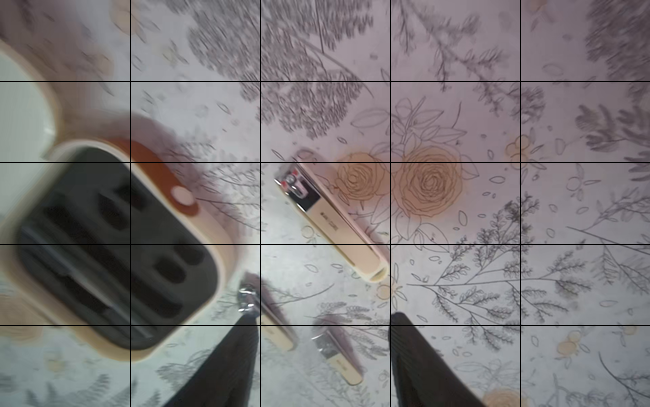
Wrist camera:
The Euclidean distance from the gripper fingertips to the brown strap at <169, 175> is 112 millimetres.
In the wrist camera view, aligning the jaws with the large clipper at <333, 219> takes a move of 6 millimetres right and 23 millimetres up.
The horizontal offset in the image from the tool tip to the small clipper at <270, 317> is 34 millimetres left.
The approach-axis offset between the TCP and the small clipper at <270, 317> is 39 millimetres.
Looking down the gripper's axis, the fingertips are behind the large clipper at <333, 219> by 46 millimetres.
